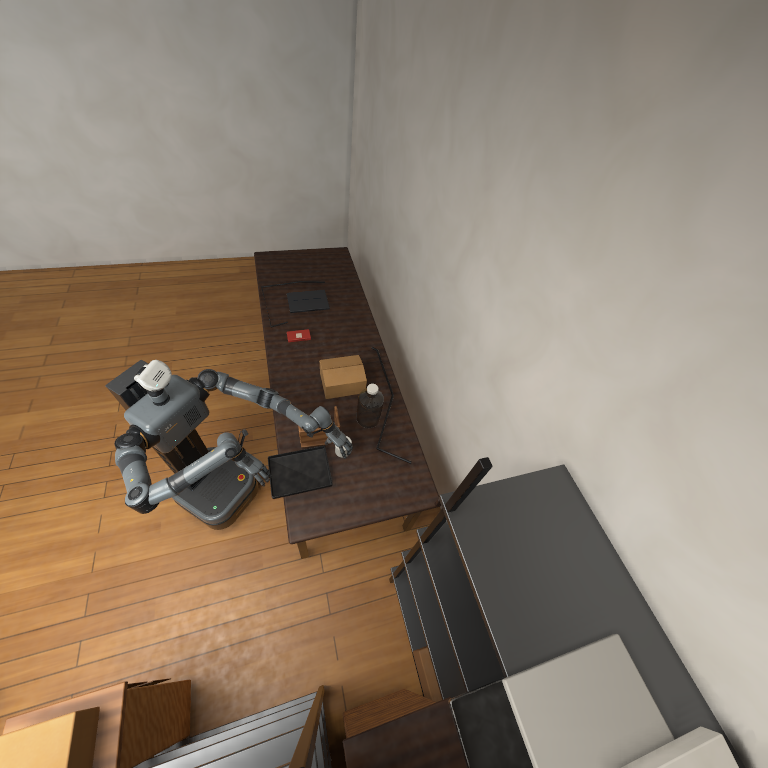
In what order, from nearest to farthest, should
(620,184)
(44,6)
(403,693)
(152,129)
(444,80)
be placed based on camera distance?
(620,184) < (444,80) < (403,693) < (44,6) < (152,129)

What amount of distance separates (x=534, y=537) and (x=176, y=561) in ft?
7.383

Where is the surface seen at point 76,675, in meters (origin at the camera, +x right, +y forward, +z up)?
(-1.665, 1.968, -1.578)

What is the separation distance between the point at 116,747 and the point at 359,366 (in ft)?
6.153

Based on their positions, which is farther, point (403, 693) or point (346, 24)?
point (346, 24)

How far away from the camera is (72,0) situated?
8.110 ft

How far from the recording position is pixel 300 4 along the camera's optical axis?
2.777 meters

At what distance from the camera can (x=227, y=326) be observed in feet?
11.813

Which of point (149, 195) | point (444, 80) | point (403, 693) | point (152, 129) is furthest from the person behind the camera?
point (149, 195)

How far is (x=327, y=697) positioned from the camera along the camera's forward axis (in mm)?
2035

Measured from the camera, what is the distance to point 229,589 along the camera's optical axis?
2286 mm

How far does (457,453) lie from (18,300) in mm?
4323

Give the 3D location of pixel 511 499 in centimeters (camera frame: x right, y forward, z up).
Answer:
(45.0, 128.3, -40.7)

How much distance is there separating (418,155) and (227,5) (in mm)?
2009

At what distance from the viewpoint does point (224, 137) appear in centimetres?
331.2

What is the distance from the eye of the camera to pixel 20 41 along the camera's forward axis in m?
2.552

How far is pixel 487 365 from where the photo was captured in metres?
1.816

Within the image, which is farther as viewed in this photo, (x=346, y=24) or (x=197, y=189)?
(x=197, y=189)

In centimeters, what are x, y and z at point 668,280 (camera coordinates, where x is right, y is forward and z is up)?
(72.6, 92.8, 26.4)

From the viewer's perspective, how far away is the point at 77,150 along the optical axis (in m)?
3.104

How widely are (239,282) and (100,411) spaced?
1.861 metres

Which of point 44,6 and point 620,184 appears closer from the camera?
point 620,184

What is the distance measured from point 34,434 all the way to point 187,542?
1.512 meters
